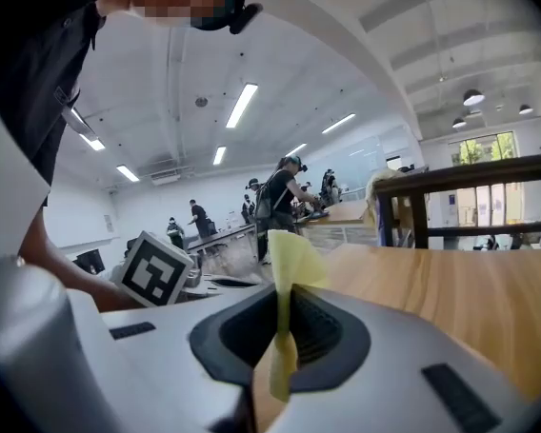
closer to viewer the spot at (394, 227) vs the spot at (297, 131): The spot at (394, 227)
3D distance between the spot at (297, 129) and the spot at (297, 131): 0.09 m
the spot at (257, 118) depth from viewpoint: 3.71 m
